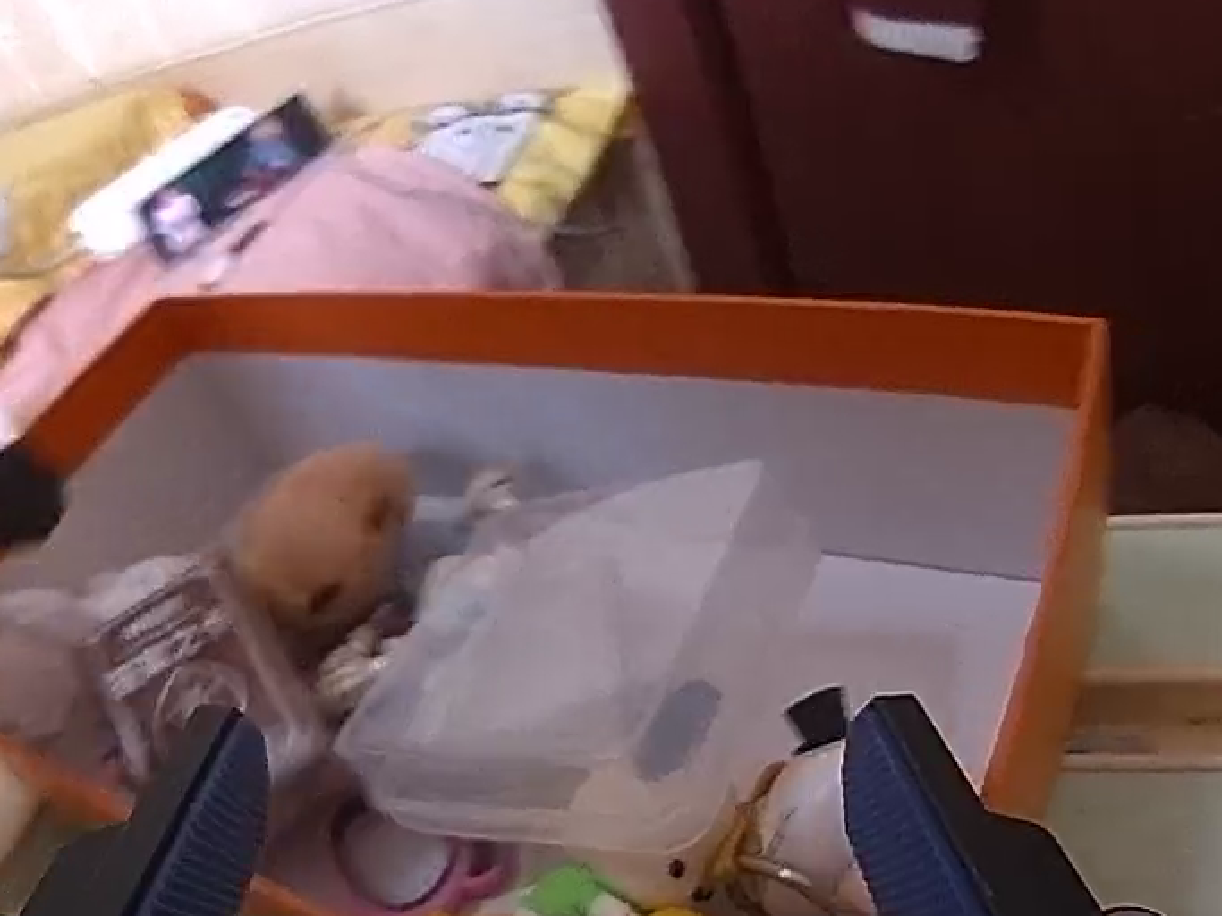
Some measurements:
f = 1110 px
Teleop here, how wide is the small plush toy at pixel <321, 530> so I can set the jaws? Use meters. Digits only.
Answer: 0.046
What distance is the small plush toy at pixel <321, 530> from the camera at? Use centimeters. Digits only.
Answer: 24.2
